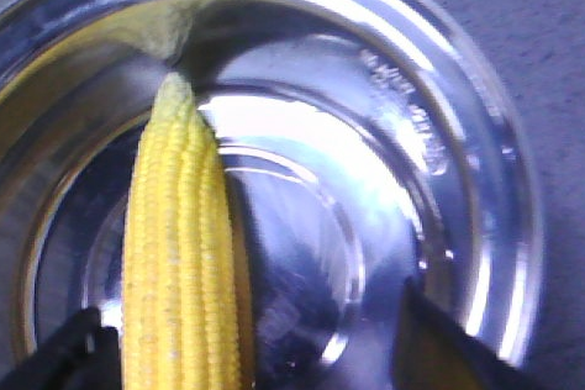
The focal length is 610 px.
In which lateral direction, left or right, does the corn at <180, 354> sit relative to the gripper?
left
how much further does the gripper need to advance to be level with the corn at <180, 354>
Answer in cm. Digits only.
9.1
